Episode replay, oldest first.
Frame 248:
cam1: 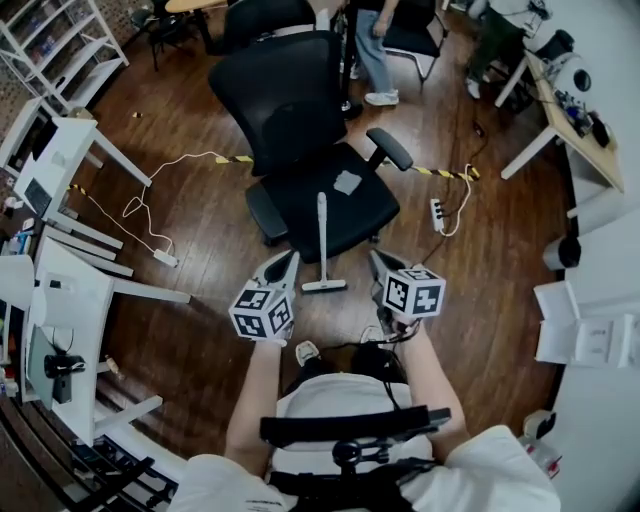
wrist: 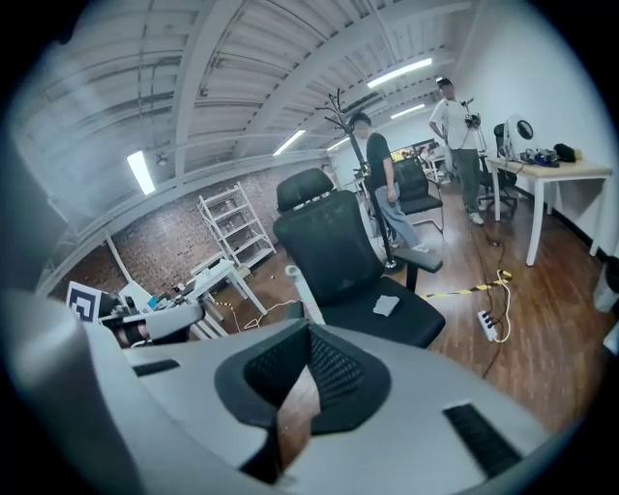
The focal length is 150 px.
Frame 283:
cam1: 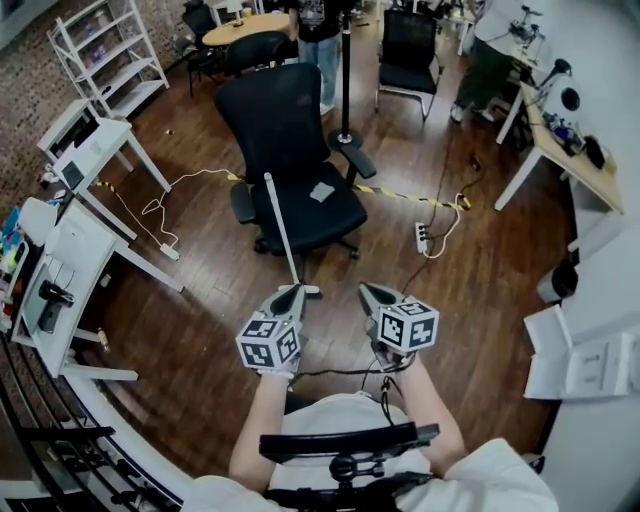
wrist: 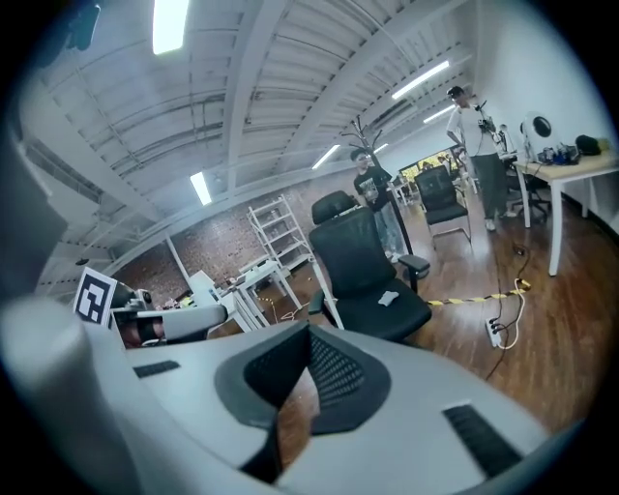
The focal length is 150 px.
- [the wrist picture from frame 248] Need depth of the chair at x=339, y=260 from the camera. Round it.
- 0.8 m.
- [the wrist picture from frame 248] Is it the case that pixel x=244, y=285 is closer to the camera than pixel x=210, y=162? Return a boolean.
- True
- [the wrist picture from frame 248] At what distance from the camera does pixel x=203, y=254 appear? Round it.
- 3.0 m.
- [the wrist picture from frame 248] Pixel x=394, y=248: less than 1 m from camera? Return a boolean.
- False
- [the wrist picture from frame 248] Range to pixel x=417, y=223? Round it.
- 1.9 m.
